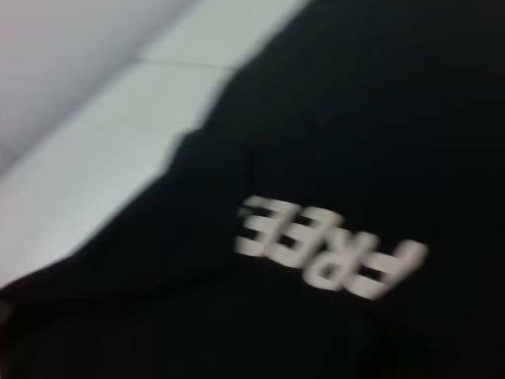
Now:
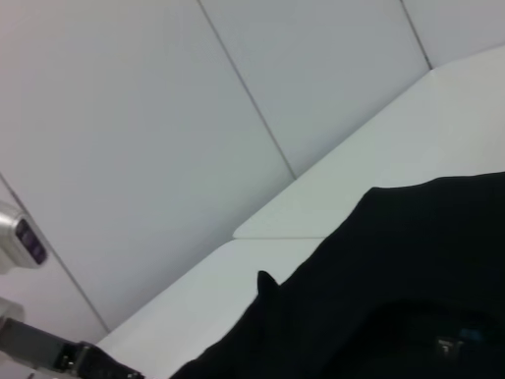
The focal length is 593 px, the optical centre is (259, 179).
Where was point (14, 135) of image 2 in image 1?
out of view
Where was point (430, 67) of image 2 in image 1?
out of view
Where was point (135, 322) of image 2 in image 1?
[36, 153]
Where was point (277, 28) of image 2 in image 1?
out of view
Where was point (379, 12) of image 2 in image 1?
out of view
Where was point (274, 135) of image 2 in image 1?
out of view
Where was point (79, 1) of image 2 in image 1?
out of view
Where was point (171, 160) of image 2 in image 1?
out of view
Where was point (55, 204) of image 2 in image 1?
out of view
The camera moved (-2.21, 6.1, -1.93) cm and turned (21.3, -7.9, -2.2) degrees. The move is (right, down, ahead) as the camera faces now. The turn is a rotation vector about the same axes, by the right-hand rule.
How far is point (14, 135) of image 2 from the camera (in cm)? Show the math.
Same point in image 1: out of view, so can't triangulate
Depth ≈ 81.7 cm
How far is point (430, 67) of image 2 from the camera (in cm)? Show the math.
Same point in image 1: out of view, so can't triangulate
Depth ≈ 121.6 cm
